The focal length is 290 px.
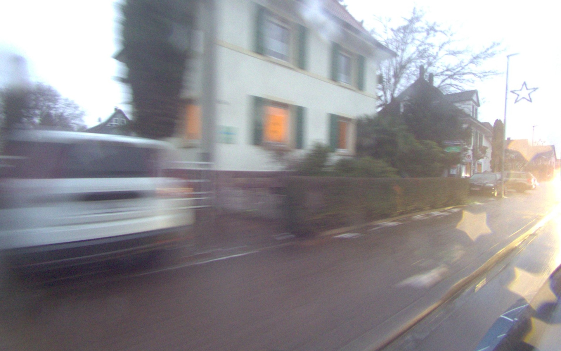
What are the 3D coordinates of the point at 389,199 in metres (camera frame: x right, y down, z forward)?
(2.95, 0.68, 7.55)

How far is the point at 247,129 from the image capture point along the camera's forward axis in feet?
30.7

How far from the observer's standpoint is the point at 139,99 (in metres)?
7.30

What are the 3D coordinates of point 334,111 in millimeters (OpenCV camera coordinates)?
(2429, -2457, 12299)

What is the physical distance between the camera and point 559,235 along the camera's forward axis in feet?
22.9

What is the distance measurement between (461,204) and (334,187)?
8.33 metres

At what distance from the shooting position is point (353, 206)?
21.0 feet

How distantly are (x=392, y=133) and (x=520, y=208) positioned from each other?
19.1ft

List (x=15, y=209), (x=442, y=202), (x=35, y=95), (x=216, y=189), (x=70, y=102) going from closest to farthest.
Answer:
(x=15, y=209) → (x=216, y=189) → (x=442, y=202) → (x=35, y=95) → (x=70, y=102)

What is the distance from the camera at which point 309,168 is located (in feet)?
25.6

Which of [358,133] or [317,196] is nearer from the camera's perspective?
[317,196]

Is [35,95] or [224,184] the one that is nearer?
[224,184]

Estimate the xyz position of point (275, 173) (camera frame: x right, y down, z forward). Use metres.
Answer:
(-0.03, 0.06, 9.41)

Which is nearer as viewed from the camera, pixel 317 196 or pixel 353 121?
pixel 317 196

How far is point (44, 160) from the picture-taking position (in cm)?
275

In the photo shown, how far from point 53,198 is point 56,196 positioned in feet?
0.08

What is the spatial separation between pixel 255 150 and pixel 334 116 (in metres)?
4.40

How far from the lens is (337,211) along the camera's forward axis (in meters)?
6.09

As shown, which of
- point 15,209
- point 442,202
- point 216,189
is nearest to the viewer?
point 15,209

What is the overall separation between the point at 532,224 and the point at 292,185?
702cm

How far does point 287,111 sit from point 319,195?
5.84 m

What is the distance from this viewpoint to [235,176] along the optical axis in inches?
356

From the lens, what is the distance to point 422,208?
9.19 m
